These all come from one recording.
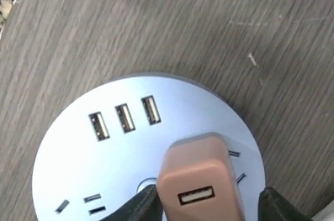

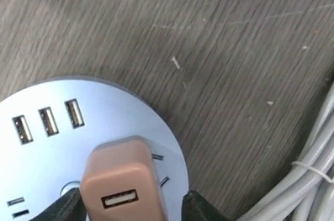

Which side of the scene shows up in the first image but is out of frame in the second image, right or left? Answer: left
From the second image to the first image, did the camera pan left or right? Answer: left
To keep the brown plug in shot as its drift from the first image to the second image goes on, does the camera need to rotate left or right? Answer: left
